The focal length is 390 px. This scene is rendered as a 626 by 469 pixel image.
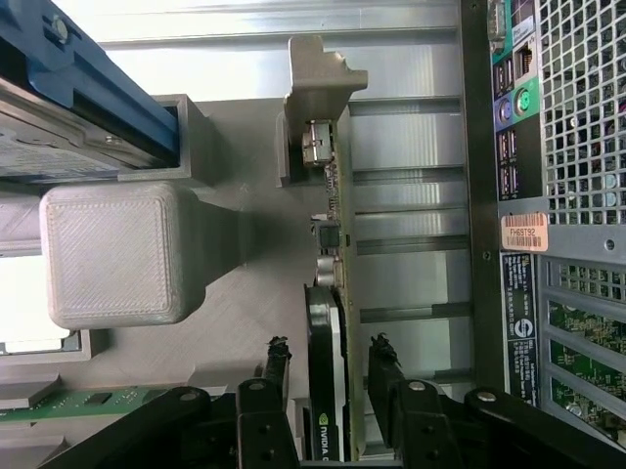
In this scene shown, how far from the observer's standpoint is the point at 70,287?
0.073 metres

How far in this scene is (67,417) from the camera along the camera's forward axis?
0.605ft

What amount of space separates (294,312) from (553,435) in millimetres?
150

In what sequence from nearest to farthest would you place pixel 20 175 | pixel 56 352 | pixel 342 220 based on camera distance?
1. pixel 342 220
2. pixel 20 175
3. pixel 56 352

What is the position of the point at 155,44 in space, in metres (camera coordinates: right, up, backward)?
(-0.088, 0.110, -0.215)

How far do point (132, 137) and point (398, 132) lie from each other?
0.472 ft

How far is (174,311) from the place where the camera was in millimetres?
74

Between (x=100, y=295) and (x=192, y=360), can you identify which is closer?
(x=100, y=295)

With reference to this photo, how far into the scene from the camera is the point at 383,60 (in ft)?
0.714

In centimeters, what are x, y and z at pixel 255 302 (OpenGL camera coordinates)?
(-3.2, -3.6, -21.6)

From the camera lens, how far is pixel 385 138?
22.0 cm

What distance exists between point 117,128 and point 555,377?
0.787ft

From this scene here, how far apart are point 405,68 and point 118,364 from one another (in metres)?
0.232

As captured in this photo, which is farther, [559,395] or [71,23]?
[559,395]

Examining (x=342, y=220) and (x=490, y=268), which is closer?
(x=342, y=220)

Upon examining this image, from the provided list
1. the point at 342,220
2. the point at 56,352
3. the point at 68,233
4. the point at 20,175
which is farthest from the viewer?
the point at 56,352

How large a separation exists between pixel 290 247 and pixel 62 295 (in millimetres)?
147

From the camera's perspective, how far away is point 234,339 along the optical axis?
0.708ft

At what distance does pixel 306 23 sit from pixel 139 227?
0.189 meters

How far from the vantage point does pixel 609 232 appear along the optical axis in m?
0.133

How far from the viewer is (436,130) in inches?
8.65

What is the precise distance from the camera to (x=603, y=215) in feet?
0.446

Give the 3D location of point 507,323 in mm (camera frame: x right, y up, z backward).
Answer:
(106, -46, -208)
